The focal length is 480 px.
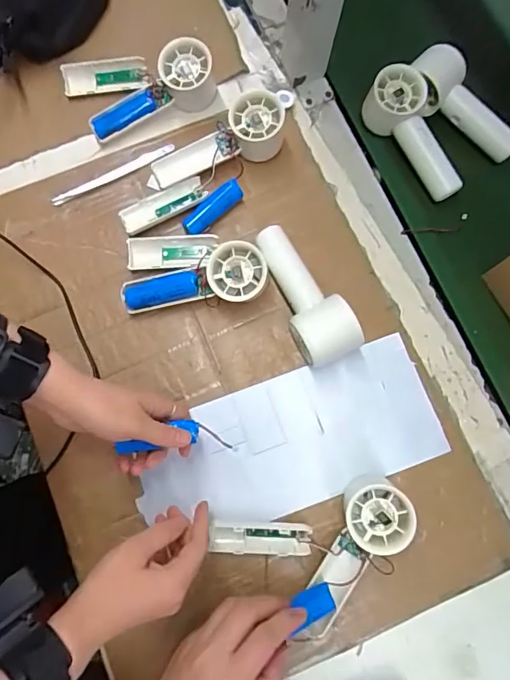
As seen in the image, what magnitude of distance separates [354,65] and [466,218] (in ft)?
1.034

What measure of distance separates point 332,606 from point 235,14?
650mm

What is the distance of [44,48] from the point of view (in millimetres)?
540

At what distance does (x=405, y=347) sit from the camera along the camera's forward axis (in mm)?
496

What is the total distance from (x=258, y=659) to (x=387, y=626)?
0.148m

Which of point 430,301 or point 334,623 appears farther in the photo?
point 430,301

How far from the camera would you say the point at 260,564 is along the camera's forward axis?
0.459 metres

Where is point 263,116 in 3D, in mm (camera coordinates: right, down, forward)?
(9, -234, 490)

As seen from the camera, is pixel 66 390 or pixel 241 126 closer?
pixel 66 390

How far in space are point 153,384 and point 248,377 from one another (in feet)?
0.323

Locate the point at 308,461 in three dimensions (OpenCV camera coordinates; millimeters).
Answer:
(53, 119, 480)

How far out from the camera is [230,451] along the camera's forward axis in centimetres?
47.8

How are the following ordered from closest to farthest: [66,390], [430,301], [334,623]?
[66,390]
[334,623]
[430,301]

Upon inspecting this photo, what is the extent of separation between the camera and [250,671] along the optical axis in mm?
365

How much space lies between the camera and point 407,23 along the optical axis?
61.8 cm

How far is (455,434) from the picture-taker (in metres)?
0.490

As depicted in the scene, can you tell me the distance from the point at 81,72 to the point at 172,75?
0.114 metres

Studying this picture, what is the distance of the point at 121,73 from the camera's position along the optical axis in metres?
0.530

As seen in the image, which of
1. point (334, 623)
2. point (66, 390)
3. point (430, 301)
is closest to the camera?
point (66, 390)

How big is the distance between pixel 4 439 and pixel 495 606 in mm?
457

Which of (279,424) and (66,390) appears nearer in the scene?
(66,390)

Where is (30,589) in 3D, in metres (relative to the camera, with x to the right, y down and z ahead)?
(-0.167, 0.184, 0.356)

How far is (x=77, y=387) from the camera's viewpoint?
371 millimetres
